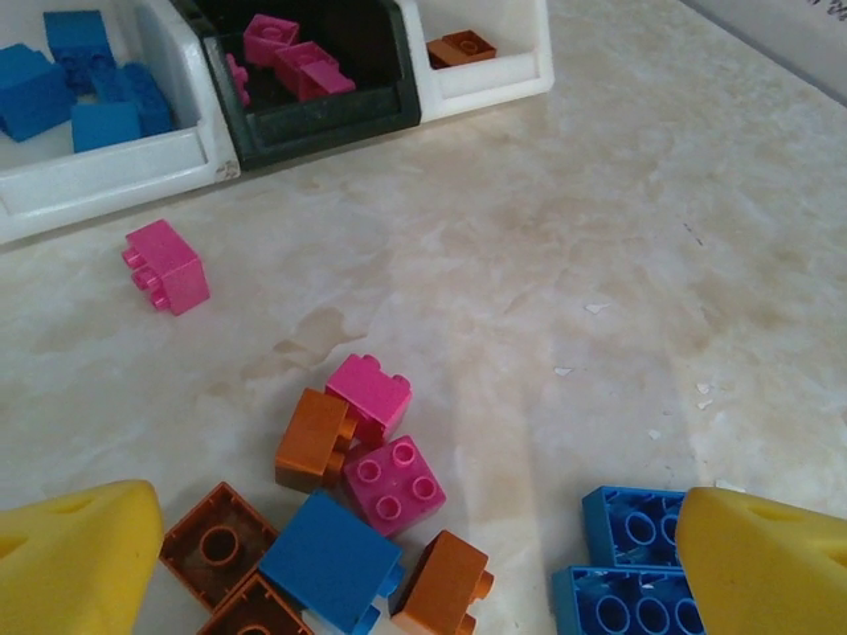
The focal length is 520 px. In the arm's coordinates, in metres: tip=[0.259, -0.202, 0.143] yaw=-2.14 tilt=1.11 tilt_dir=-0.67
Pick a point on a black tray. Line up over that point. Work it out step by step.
Black tray: at (331, 126)
Spot straight below the gripper: (358, 601)
Error right in the picture ≈ -0.034 m
Error up in the picture ≈ 0.243 m
Picture right, in the arm's axes = (cos(yaw), sin(yaw)) = (cos(-2.14), sin(-2.14)) = (-0.539, -0.842)
Picture up, in the arm's axes = (-sin(yaw), cos(yaw)) = (0.842, -0.539)
Move = error right × picture right + error up × picture up = -0.034 × (-0.539, -0.842) + 0.243 × (0.842, -0.539) = (0.223, -0.102) m
Goal = tip + move = (0.259, -0.202) + (0.223, -0.102) = (0.482, -0.304) m
Length of the move = √(0.223² + (-0.102)²) = 0.245 m
Already lined up (within 0.02 m)? 0.245 ≥ 0.02, so no
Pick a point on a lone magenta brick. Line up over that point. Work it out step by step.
Lone magenta brick: at (166, 266)
Spot straight below the gripper: (358, 601)
Error right in the picture ≈ -0.095 m
Error up in the picture ≈ 0.129 m
Picture right, in the arm's axes = (cos(yaw), sin(yaw)) = (cos(-2.14), sin(-2.14)) = (-0.539, -0.842)
Picture up, in the arm's axes = (-sin(yaw), cos(yaw)) = (0.842, -0.539)
Move = error right × picture right + error up × picture up = -0.095 × (-0.539, -0.842) + 0.129 × (0.842, -0.539) = (0.160, 0.010) m
Goal = tip + move = (0.259, -0.202) + (0.160, 0.010) = (0.419, -0.192) m
Length of the move = √(0.160² + 0.010²) = 0.160 m
Already lined up (within 0.02 m)? 0.160 ≥ 0.02, so no
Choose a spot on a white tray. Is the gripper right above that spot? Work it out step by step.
White tray: at (119, 166)
Spot straight below the gripper: (358, 601)
Error right in the picture ≈ -0.129 m
Error up in the picture ≈ 0.180 m
Picture right, in the arm's axes = (cos(yaw), sin(yaw)) = (cos(-2.14), sin(-2.14)) = (-0.539, -0.842)
Picture up, in the arm's axes = (-sin(yaw), cos(yaw)) = (0.842, -0.539)
Move = error right × picture right + error up × picture up = -0.129 × (-0.539, -0.842) + 0.180 × (0.842, -0.539) = (0.221, 0.012) m
Goal = tip + move = (0.259, -0.202) + (0.221, 0.012) = (0.480, -0.190) m
Length of the move = √(0.221² + 0.012²) = 0.221 m
Lined up (within 0.02 m)? 0.221 ≥ 0.02, so no
